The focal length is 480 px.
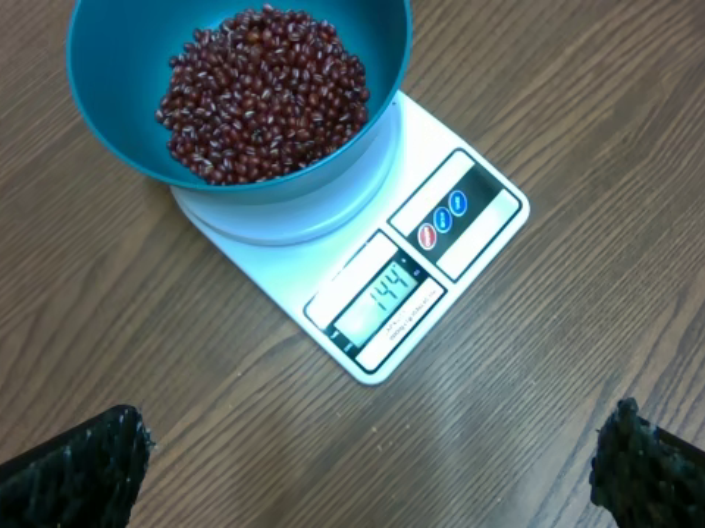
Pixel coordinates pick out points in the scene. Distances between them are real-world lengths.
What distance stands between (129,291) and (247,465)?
0.13 m

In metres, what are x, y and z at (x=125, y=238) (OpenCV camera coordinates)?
(-0.148, -0.017, 0.321)

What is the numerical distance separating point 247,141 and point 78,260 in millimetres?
146

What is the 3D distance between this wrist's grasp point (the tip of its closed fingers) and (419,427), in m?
0.19

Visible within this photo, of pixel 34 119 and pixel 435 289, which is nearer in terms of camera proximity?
pixel 435 289

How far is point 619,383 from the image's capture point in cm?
27.2

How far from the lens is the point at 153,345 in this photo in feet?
0.99

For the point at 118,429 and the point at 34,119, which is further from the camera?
the point at 34,119

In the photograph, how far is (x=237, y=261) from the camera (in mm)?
288

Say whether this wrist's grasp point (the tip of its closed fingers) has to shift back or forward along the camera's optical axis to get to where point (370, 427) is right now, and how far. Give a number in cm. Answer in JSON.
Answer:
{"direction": "forward", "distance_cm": 18.3}

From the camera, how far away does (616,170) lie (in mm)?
305

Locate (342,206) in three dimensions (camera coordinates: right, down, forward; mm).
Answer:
(-5, -33, 275)

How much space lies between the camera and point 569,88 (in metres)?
0.32

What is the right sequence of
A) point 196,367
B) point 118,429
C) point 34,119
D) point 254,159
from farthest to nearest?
point 34,119 → point 196,367 → point 254,159 → point 118,429

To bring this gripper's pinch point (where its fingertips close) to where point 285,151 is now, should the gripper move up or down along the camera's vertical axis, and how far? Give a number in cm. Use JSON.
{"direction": "up", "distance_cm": 9.6}

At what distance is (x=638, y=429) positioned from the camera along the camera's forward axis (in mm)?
81

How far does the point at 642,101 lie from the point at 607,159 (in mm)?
52

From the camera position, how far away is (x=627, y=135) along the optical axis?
0.31 m

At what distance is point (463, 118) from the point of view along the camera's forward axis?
32.3cm

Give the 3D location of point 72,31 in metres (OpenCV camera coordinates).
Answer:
(-0.133, -0.111, 0.233)

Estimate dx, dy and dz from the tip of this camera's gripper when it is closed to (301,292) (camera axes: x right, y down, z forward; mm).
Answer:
(-34, -17, 185)

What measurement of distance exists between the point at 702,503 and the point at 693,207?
0.30 meters

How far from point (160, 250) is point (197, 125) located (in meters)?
0.09

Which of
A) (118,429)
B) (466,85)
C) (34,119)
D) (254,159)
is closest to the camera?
(118,429)

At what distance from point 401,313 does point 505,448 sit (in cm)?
9.8

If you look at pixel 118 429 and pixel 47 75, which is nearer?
pixel 118 429

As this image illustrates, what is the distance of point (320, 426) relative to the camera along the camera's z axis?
28.0 centimetres
